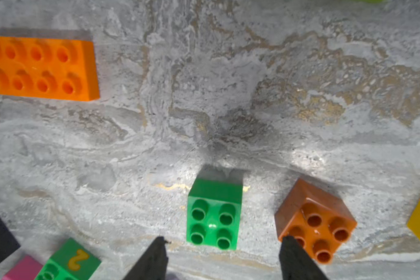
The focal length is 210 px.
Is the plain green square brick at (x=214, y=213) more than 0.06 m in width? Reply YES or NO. NO.
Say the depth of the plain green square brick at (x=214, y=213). 116 mm.
